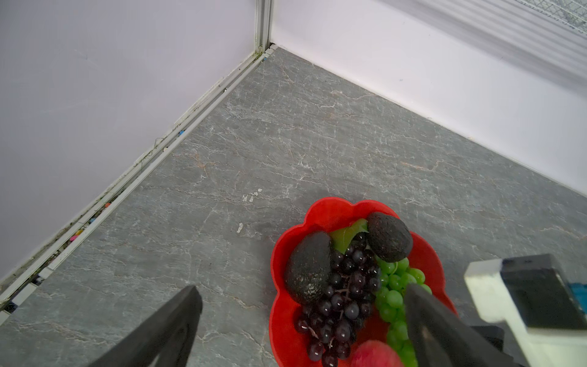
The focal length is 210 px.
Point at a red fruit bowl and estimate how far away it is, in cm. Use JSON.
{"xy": [331, 214], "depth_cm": 32.3}
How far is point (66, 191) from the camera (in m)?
0.290
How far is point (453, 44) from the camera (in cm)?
46.3
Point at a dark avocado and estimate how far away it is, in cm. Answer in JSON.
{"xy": [390, 240], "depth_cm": 25.2}
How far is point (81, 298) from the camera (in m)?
0.241
